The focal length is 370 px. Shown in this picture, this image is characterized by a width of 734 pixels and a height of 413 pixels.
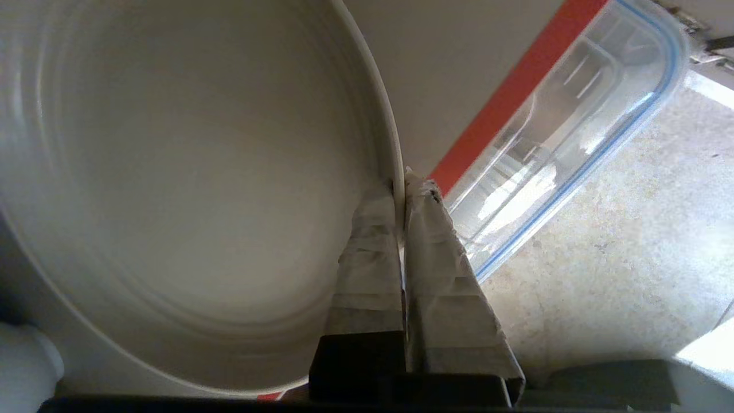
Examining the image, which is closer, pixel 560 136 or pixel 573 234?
pixel 560 136

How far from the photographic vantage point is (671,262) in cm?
54.2

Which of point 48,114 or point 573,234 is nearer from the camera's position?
point 48,114

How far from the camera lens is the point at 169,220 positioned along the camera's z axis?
7.68 inches

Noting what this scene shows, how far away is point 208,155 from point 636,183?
583 mm

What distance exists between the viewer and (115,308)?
0.627 ft

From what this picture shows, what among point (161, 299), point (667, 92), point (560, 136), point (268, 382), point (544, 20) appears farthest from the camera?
point (560, 136)

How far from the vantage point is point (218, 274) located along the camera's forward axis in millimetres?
194

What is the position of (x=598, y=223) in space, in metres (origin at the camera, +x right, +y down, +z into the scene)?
(0.355, 0.023, 0.567)

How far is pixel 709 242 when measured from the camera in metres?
0.516

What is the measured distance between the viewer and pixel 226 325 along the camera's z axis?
190 millimetres

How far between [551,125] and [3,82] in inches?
13.24

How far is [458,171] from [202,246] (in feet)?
0.460

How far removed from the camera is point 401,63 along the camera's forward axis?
126mm

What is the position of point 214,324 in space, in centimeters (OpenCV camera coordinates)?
(-8.0, 6.1, 19.0)

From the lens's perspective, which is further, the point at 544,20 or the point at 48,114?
the point at 48,114

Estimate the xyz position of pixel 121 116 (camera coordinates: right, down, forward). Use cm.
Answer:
(-12.3, -4.6, 18.2)

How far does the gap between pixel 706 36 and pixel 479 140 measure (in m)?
0.330

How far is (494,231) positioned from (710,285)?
44.5 cm

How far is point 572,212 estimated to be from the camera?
1.906ft

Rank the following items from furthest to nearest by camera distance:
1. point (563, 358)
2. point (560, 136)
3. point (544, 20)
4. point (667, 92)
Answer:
1. point (563, 358)
2. point (560, 136)
3. point (667, 92)
4. point (544, 20)

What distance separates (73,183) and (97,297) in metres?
0.060

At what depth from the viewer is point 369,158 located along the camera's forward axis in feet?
0.471
